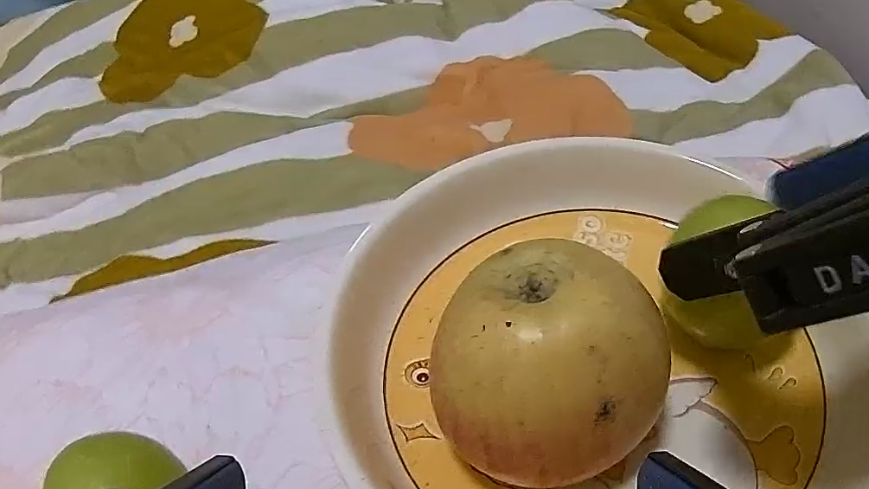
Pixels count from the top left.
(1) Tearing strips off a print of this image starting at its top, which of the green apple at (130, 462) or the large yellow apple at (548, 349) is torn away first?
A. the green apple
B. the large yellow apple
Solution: B. the large yellow apple
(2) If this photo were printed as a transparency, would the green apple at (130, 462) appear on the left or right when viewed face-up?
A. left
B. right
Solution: A. left
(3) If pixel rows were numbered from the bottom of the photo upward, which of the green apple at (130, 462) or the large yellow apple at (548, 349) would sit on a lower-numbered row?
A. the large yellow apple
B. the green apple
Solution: B. the green apple
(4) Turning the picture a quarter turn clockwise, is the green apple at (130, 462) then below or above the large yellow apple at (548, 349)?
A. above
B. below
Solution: A. above
